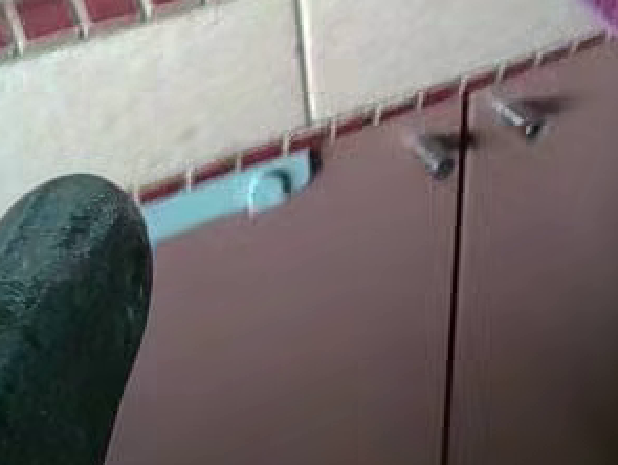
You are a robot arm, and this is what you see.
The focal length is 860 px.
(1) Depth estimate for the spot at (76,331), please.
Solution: 7.9 cm
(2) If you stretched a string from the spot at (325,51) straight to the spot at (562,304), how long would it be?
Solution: 38.0 cm
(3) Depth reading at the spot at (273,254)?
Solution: 44.1 cm
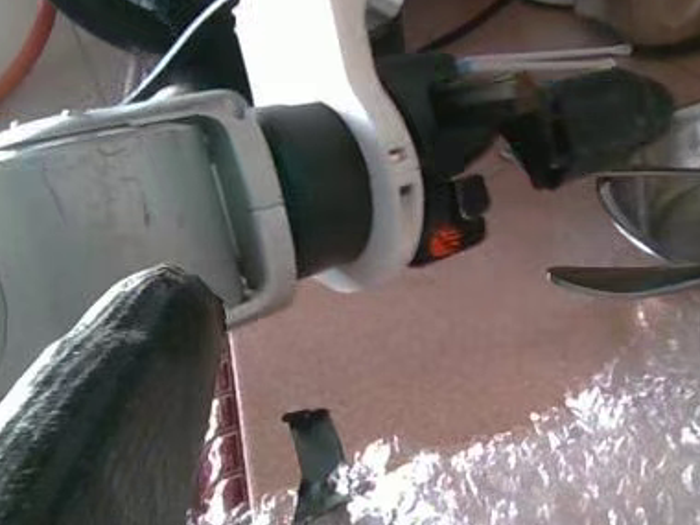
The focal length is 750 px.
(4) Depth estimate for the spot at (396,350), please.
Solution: 26.4 cm
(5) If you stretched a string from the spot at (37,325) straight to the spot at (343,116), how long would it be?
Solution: 8.3 cm
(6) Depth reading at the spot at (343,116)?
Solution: 18.4 cm
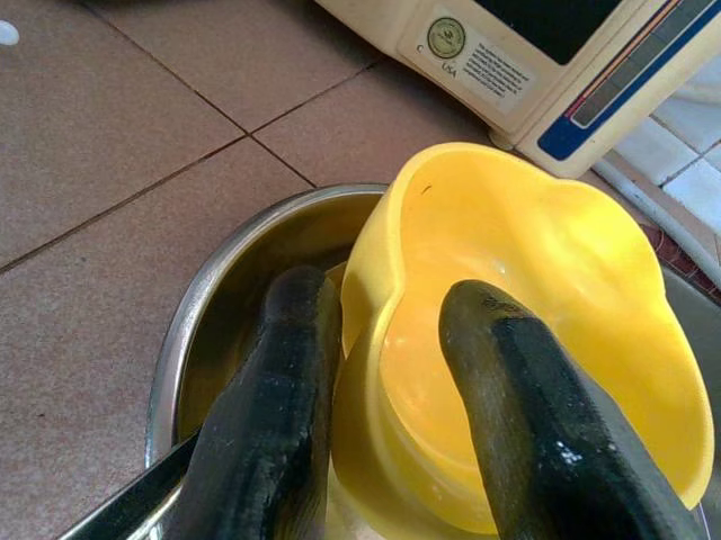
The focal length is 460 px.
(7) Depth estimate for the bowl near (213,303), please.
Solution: 11.4 cm
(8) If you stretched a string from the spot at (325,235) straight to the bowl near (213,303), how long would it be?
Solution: 4.7 cm
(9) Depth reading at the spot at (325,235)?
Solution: 14.9 cm
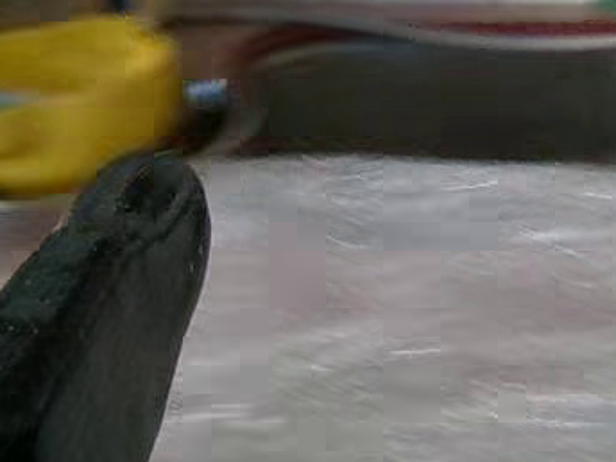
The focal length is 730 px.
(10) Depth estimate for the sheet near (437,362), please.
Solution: 20.4 cm
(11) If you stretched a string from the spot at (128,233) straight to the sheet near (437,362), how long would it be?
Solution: 14.1 cm
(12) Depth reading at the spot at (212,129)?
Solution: 34.9 cm
